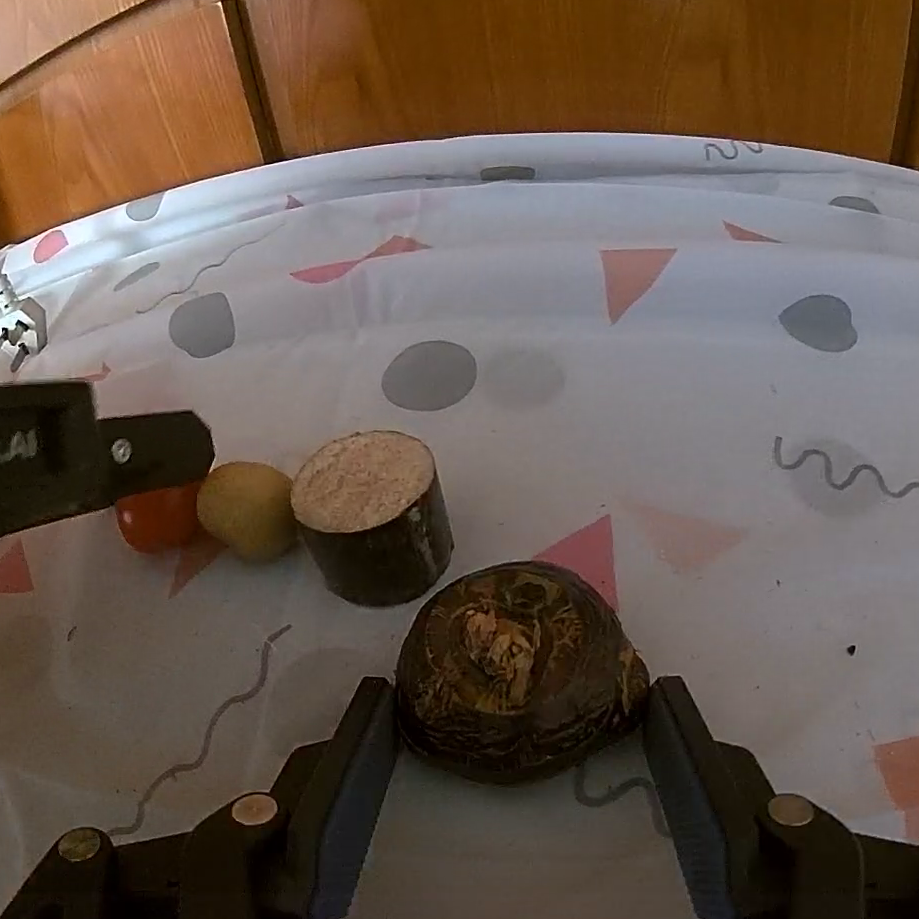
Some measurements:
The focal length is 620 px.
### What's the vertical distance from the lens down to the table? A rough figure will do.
The camera is at 0.12 metres.

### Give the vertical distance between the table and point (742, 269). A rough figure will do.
Its height is 0.02 metres.

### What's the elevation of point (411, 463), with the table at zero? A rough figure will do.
Its height is 0.02 metres.

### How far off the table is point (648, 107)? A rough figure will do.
It's 0.04 metres up.

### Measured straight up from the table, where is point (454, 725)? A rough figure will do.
It's 0.02 metres up.

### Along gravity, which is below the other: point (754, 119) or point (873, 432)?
It's point (873, 432).

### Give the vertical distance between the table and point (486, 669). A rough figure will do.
Its height is 0.02 metres.

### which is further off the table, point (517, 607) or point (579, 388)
It's point (517, 607).

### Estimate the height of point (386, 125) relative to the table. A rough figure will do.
It's 0.04 metres up.

